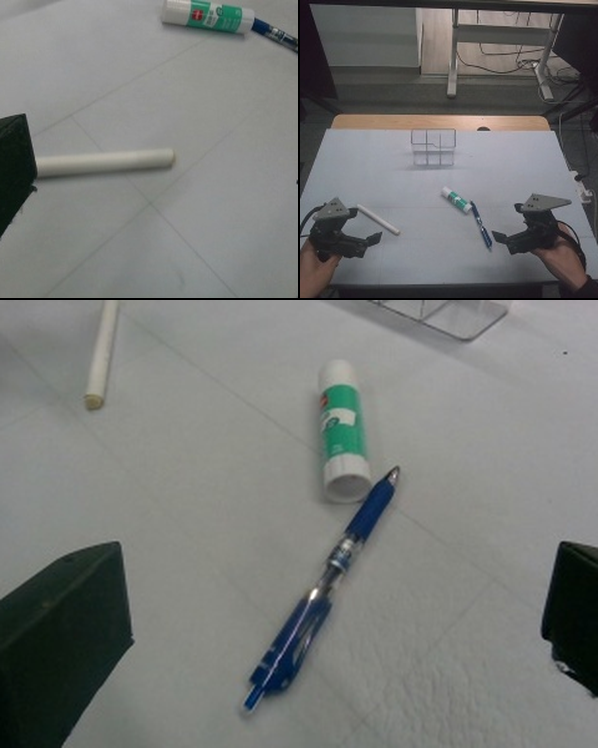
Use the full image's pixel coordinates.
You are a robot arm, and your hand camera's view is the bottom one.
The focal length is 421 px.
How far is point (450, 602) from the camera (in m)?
0.197
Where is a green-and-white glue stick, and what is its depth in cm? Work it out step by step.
Pixel: (342, 432)
Edge pixels: (321, 432), (363, 429)
Apparent size = √((363 - 321)² + (432 - 429)²) = 42 px
Actual size ≈ 2.4 cm
Depth = focal length × actual size / apparent size = 421 × 2.4 / 42 = 24.1 cm
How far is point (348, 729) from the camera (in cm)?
17.1
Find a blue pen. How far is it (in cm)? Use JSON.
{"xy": [323, 590], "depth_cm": 19.7}
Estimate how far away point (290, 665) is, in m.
0.179
